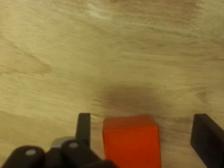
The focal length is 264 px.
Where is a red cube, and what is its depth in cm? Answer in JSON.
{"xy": [134, 151], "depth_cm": 15.4}
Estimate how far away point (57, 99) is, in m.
0.182
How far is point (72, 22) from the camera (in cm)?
17.4
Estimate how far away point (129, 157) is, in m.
0.154
